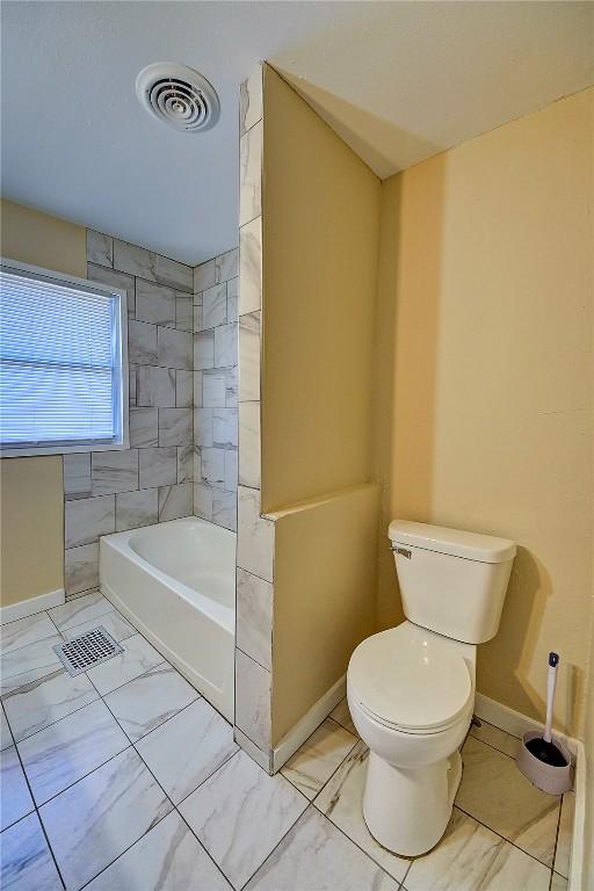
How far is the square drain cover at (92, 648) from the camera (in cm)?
183.7
